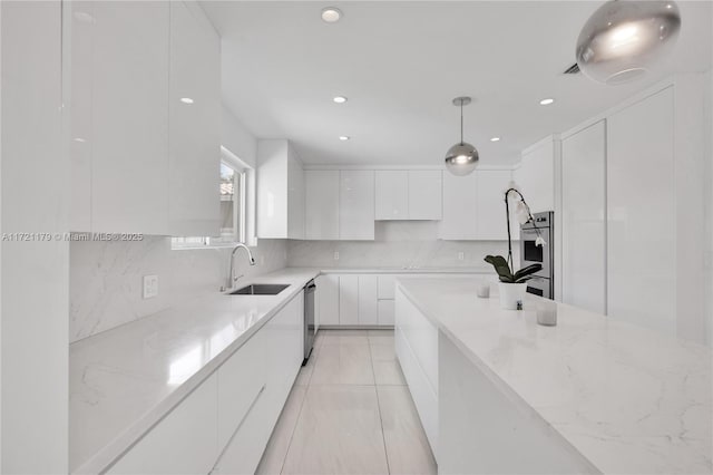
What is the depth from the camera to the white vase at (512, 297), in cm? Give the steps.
Edge pixels: (498, 292), (526, 292)
True size across the view ≈ 13.9 cm
Size in the image = 526 - 498 = 28 px
Focal length ≈ 320 px
Depth = focal length * true size / size in the image = 320 * 13.9 / 28 = 158.9 cm
